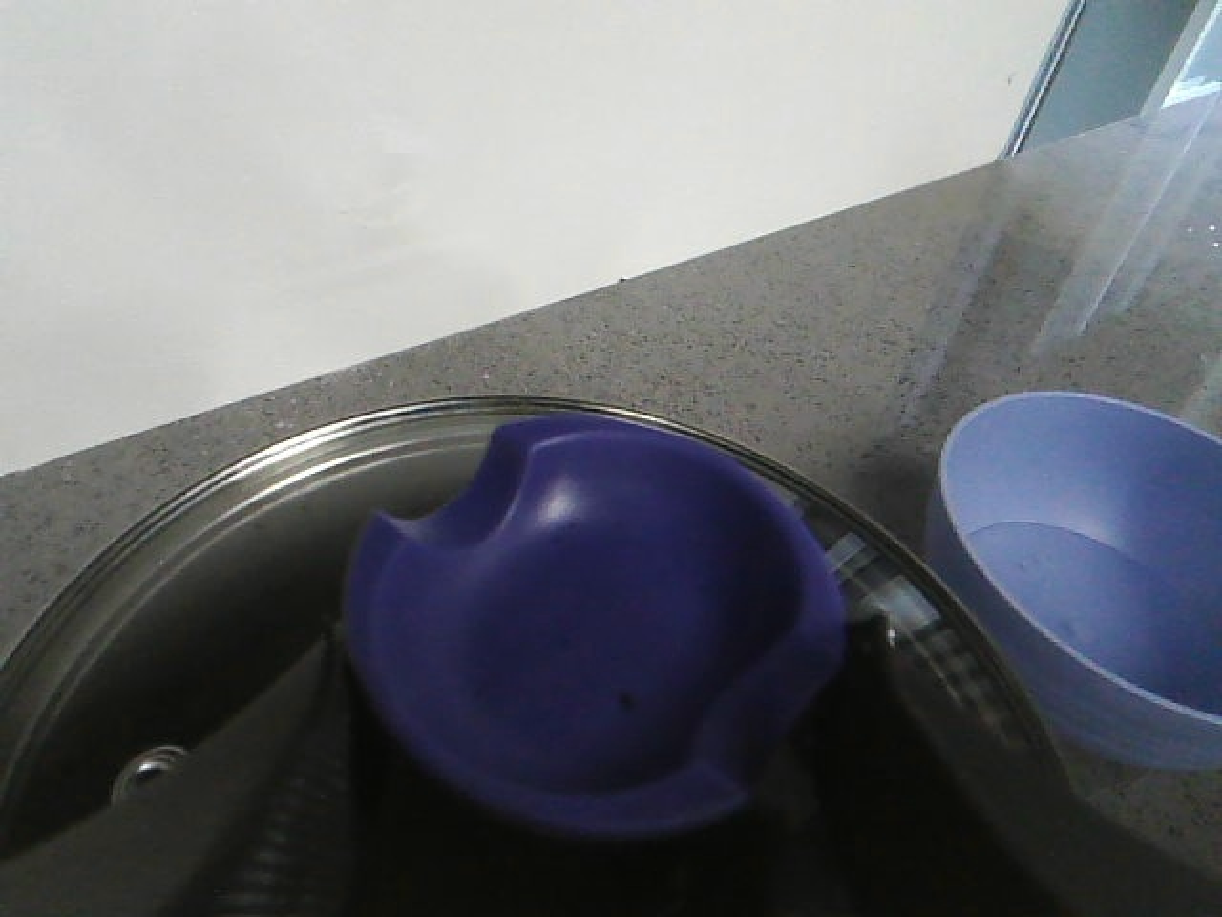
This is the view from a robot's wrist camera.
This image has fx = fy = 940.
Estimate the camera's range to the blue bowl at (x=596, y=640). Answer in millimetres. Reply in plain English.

Along the camera's viewing axis, the blue bowl at (x=596, y=640) is 121 mm out.

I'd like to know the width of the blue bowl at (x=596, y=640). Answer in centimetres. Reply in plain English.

For the blue bowl at (x=596, y=640), the width is 5.3 cm.

